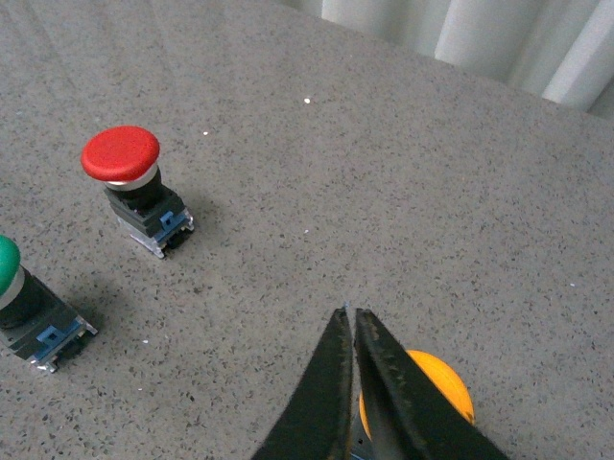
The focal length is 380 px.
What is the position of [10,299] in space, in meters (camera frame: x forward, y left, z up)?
(0.162, 0.128, -0.028)

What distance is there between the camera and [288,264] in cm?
24.7

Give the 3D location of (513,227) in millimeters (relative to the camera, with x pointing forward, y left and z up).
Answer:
(267, -145, 5)

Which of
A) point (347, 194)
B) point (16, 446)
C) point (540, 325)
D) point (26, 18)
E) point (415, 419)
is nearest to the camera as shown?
point (415, 419)

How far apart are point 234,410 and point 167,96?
0.275 metres

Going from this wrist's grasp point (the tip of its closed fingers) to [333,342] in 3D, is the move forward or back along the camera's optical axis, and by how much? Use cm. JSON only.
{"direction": "back", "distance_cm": 1.8}

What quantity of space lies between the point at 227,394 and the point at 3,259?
0.120 metres

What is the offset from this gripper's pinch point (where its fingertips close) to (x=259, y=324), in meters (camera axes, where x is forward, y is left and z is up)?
(0.122, 0.036, -0.030)

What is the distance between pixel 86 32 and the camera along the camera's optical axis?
40.3cm

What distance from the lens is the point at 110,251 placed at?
0.249 meters

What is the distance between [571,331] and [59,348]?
0.286 metres

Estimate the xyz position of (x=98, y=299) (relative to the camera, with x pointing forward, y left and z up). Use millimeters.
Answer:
(229, 126, -39)

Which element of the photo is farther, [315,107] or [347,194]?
[315,107]

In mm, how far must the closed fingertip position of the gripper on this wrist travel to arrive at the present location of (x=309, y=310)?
130

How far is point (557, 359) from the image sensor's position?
0.703ft

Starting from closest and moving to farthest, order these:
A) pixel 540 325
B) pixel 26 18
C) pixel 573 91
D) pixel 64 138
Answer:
1. pixel 540 325
2. pixel 64 138
3. pixel 573 91
4. pixel 26 18

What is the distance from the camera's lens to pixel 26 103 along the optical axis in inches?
13.18

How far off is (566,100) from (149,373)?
0.417m

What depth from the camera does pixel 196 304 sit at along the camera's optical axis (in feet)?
0.751

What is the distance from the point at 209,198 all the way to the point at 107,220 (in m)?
0.071

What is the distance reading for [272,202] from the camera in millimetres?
275

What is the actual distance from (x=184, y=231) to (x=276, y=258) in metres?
0.066

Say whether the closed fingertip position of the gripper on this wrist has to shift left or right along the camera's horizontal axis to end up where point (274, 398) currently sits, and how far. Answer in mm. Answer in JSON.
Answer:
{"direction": "left", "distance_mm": 25}

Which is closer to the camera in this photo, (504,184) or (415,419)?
(415,419)

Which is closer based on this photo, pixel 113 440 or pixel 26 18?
pixel 113 440

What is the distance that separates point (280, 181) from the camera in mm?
287

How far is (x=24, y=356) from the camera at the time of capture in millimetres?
181
